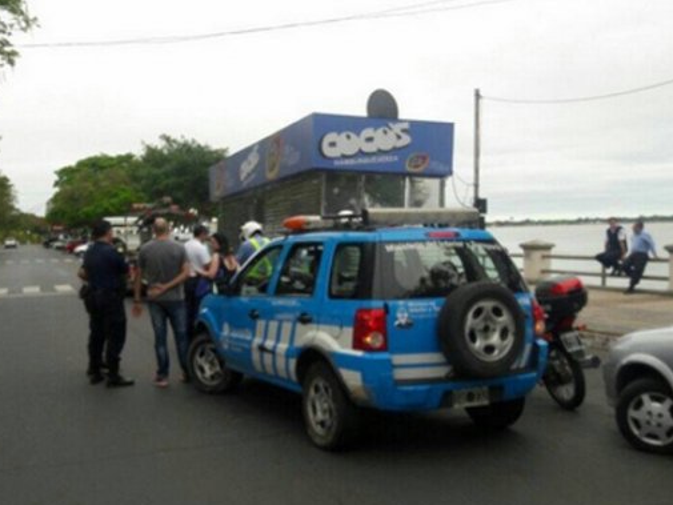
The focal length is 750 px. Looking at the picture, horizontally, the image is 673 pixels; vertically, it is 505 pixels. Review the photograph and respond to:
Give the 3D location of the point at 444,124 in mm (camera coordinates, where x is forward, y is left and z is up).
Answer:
(16256, -2331, 2764)

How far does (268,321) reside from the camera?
6339mm

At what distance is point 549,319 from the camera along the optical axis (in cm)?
672

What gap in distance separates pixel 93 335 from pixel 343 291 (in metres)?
4.05

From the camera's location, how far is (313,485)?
15.8 feet

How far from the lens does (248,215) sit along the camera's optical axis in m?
24.5

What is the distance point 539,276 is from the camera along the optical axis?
20.5 m

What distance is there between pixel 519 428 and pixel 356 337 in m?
1.92

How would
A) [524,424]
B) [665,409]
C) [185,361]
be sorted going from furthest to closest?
[185,361] → [524,424] → [665,409]

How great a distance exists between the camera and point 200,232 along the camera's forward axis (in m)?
9.45

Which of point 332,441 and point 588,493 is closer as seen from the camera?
point 588,493

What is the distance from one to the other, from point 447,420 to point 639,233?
11.3 meters

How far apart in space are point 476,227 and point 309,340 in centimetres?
179

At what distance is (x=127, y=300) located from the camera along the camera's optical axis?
19.9 meters

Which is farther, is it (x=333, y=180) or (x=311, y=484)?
(x=333, y=180)

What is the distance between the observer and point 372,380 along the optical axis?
5058 mm

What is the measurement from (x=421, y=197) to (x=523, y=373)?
11.4 meters

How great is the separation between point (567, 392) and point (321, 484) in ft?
9.71

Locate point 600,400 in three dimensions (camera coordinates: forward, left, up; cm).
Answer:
(724, -254, -143)

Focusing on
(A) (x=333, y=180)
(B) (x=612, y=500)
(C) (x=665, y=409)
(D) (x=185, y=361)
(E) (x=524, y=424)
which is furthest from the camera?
(A) (x=333, y=180)

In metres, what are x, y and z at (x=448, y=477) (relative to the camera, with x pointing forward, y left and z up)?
(4.97, -0.74, -1.49)

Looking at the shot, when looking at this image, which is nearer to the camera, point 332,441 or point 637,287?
point 332,441

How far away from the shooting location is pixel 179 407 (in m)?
7.15
